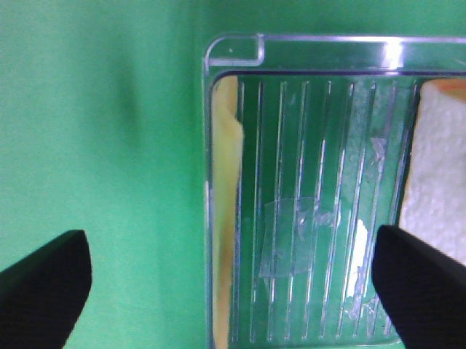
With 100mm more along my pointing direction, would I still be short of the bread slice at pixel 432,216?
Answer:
nope
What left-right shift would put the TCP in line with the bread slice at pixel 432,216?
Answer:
Around 3.8in right.
